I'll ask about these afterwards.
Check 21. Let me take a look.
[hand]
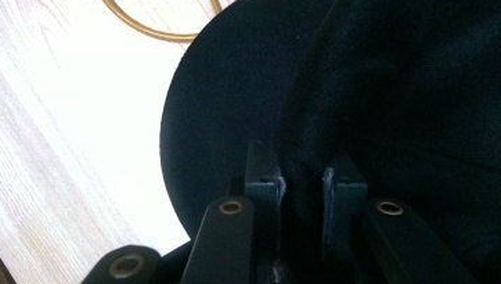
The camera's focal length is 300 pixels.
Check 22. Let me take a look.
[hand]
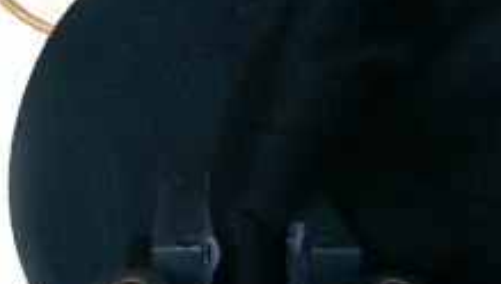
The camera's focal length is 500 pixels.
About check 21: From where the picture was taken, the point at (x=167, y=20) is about 9 in away.
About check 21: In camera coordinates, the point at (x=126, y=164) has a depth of 9 in.
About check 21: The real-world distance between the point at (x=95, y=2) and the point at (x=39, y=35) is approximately 2 in.
